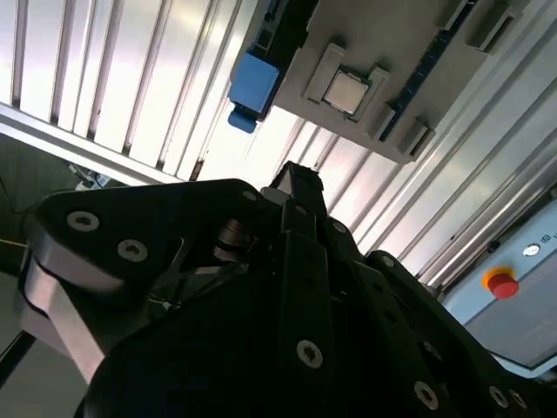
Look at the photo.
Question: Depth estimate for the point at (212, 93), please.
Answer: The camera is 35.0 cm from the point at (212, 93).

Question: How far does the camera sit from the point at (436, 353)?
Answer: It's about 9.5 cm away.

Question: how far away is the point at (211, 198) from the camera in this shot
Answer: About 10.3 cm from the camera.

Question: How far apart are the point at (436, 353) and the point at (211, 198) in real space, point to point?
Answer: Somewhere around 7.7 cm.

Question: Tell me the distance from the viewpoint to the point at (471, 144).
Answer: Approximately 36.4 cm.

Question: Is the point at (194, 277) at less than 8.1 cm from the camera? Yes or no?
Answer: No.

